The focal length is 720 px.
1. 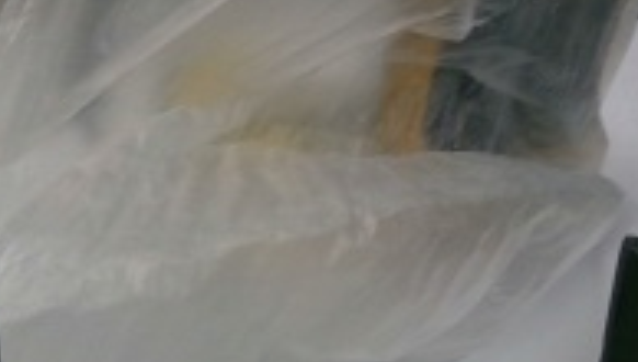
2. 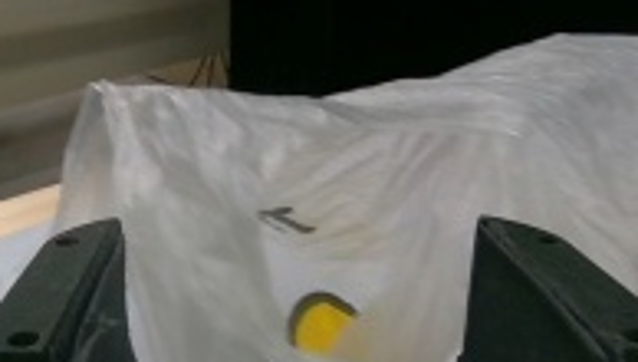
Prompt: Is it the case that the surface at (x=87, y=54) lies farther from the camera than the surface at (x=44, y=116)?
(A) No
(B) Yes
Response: A

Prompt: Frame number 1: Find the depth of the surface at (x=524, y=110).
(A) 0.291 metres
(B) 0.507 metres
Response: A

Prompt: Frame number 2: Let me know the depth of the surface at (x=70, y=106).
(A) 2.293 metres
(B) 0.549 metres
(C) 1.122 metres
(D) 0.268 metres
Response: A

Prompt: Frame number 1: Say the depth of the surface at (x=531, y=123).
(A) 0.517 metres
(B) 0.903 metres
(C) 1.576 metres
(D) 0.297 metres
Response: D

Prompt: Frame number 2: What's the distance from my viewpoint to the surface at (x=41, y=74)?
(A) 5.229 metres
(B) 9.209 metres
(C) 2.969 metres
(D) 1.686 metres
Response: D

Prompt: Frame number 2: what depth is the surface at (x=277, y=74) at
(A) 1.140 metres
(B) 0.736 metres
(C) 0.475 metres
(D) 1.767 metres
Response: D

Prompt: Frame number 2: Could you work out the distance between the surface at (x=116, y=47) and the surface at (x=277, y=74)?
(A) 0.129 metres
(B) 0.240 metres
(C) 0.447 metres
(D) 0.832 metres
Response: C

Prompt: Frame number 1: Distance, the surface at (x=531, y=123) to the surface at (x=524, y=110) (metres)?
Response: 0.009 metres

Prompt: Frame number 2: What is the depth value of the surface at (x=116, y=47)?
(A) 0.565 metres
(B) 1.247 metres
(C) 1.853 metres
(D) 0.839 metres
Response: C

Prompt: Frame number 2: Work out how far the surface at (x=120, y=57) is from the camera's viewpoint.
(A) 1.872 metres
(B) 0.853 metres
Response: A

